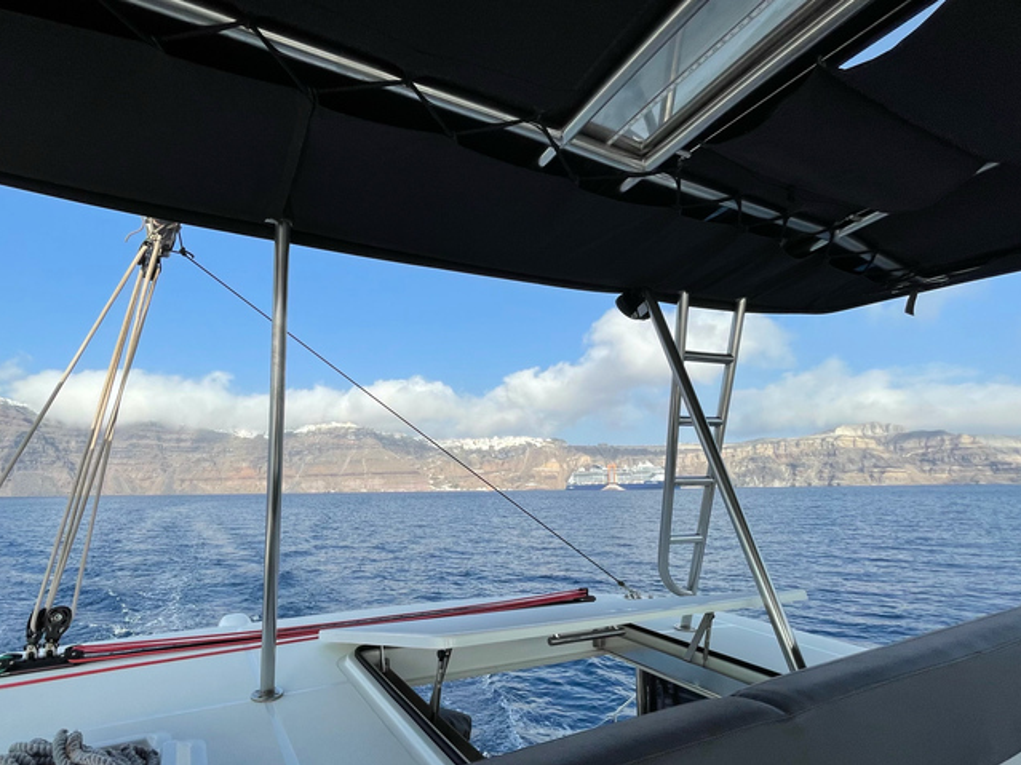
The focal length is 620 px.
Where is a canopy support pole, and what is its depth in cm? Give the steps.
Position in the image: (277, 468)
Edge pixels: (267, 698), (282, 224)
Apparent size = sqrt((282 - 267)^2 + (698 - 224)^2) = 474 px
Physical size ≈ 136.8 cm
Depth = focal length * physical size / apparent size = 620 * 136.8 / 474 = 178.9 cm
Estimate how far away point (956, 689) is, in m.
1.08
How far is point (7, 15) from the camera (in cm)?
111.8
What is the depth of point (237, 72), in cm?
128.5
